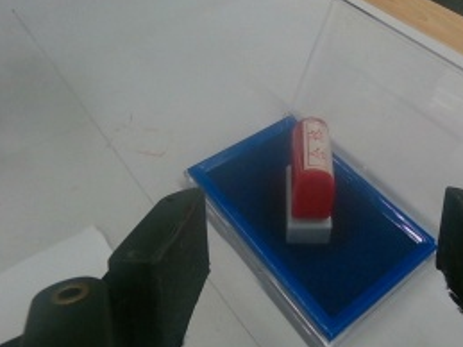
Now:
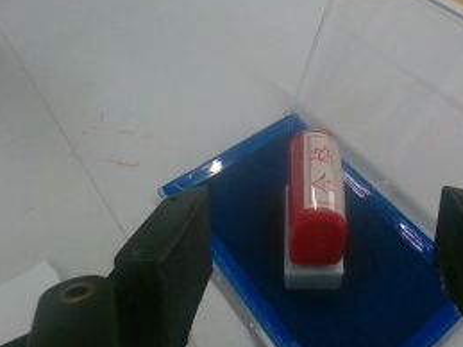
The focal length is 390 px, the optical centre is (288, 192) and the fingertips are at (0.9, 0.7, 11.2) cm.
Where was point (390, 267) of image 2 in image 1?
[367, 228]
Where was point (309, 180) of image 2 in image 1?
[308, 151]
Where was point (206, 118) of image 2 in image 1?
[217, 120]
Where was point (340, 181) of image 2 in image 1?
[330, 155]
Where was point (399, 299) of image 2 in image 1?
[373, 250]
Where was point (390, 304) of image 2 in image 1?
[367, 254]
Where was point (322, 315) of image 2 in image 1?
[315, 261]
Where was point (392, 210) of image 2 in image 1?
[369, 187]
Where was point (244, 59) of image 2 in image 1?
[247, 74]
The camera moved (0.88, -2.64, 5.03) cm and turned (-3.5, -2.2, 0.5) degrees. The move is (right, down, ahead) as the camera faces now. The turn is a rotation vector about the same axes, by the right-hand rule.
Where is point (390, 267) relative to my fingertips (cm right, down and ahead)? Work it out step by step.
In image 1: (367, 228)
Lens distortion: small
Without the rotation = (367, 228) rotated by (3.5, 2.2, -0.5) degrees = (383, 204)
Parallax in y = 204 - 267 = -63 px
Pixels from centre = 204 - 192 = 12 px
Depth = (focal length × move down - pixels from centre × move ahead) / parallax = (390 × (-2.64) - 12 × 5.03) / (-63) = (-1029.6 - 60.36) / (-63) = -1089.96 / (-63) = 17.3 cm
Right of the camera = (x - centre x) × depth / focal length = (390 - 288) × 17.3 / 390 = 4.5 cm
Down from the camera = (y - centre y) × depth / focal length = (267 - 192) × 17.3 / 390 = 3.3 cm
Offset = (right, down, depth) - fingertips = (4.5, 3.3, 17.3) - (0.9, 0.7, 11.2) = (3.6, 2.6, 6.1) cm
If I closed now, would that point be between the fingertips? no
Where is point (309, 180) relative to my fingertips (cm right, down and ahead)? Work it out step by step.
In image 1: (308, 151)
Lens distortion: small
Without the rotation = (308, 151) rotated by (3.5, 2.2, -0.5) degrees = (323, 126)
Parallax in y = 126 - 180 = -54 px
Pixels from centre = 126 - 192 = -66 px
Depth = (focal length × move down - pixels from centre × move ahead) / parallax = (390 × (-2.64) - (-66) × 5.03) / (-54) = (-1029.6 - (-331.98)) / (-54) = -697.62 / (-54) = 12.9 cm
Right of the camera = (x - centre x) × depth / focal length = (309 - 288) × 12.9 / 390 = 0.7 cm
Down from the camera = (y - centre y) × depth / focal length = (180 - 192) × 12.9 / 390 = -0.4 cm
Offset = (right, down, depth) - fingertips = (0.7, -0.4, 12.9) - (0.9, 0.7, 11.2) = (-0.2, -1.1, 1.7) cm
If I closed now, would that point be between the fingertips? no
